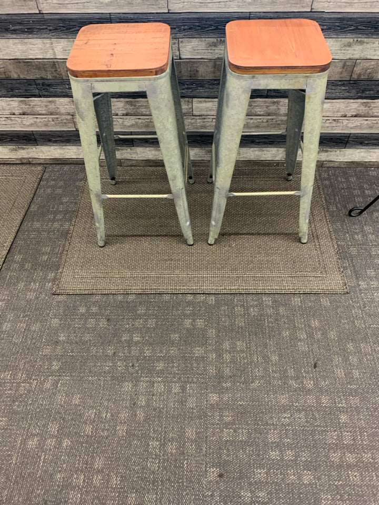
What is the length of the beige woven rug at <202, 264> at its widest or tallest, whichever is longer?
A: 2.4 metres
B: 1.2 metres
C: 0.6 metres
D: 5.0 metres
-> B
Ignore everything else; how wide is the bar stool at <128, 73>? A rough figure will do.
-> 0.4 metres
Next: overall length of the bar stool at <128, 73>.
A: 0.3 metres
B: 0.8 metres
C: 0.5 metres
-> B
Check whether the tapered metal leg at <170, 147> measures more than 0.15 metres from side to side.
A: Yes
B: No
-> B
